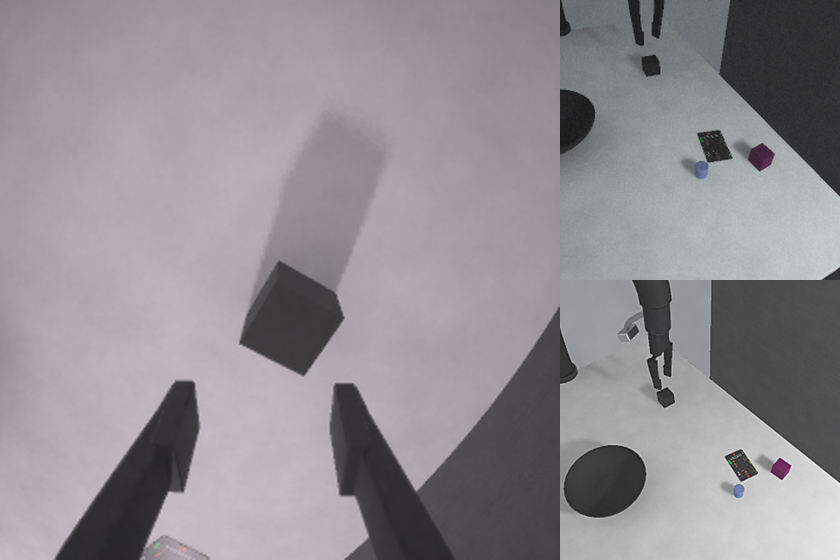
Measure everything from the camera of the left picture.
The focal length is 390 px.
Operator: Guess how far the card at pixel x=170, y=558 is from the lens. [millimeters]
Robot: It's roughly 314 mm from the lens.
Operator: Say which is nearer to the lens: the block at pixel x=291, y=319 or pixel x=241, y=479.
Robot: I'd say the block at pixel x=291, y=319.
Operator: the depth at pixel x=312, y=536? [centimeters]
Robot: Close to 30 cm.
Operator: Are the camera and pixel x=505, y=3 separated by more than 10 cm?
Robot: yep
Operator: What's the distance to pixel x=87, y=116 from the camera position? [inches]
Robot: 8 in or so.
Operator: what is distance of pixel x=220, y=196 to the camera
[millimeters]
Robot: About 210 mm from the camera.
